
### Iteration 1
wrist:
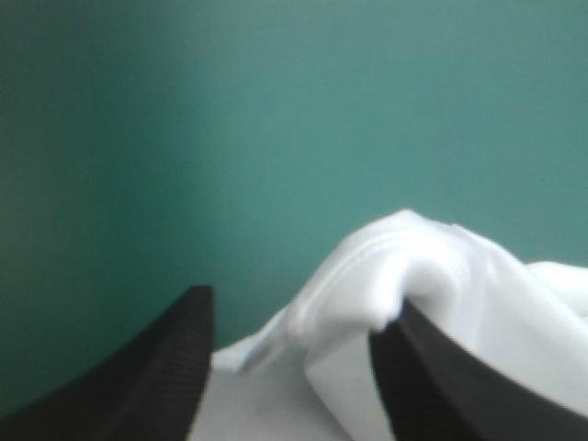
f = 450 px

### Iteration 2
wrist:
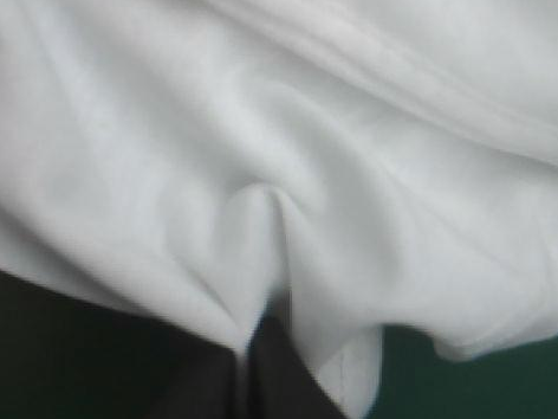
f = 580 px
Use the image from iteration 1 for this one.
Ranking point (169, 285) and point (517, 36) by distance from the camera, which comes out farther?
point (517, 36)

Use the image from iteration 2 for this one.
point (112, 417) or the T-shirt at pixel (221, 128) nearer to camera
the T-shirt at pixel (221, 128)

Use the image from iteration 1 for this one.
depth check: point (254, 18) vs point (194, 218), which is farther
point (254, 18)

